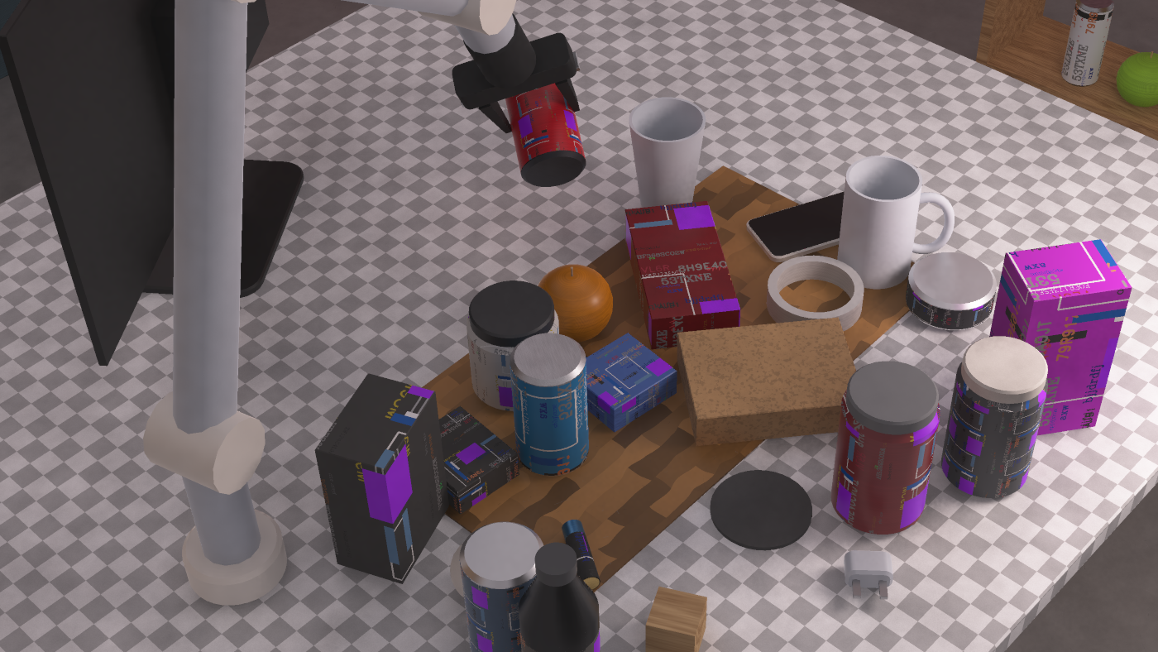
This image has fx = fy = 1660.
Which is nearest the camera out of the cup at 667,160 and the can at 497,583?
the can
How much extra depth does the box at 679,271 have over the spot at 190,500? Round it.
1 ft
The spot at 628,342 or the spot at 1033,40: which one is nearer the camera?
the spot at 628,342
Figure out whether the spot at 250,229 or the spot at 725,390 is nearer the camera.
the spot at 725,390
Tell me the distance from the viewpoint to the spot at 221,244. Round it.
4 ft
What distance is the spot at 361,568 from the camera at? Round it.
5 ft
